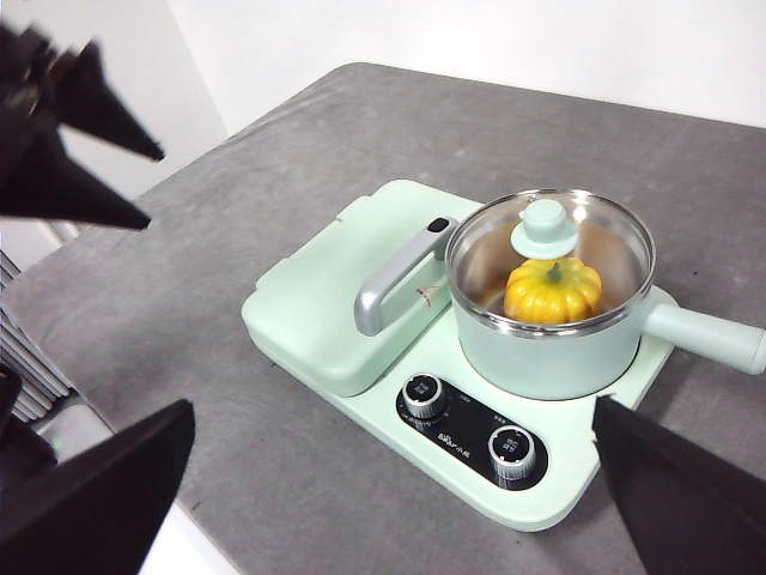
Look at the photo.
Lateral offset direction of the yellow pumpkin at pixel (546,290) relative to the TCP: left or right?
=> right
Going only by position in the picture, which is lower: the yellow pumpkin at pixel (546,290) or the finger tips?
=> the finger tips
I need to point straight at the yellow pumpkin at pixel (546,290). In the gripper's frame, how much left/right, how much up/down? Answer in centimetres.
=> right 13 / down 9
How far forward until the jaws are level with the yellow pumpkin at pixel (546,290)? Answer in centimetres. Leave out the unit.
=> 31
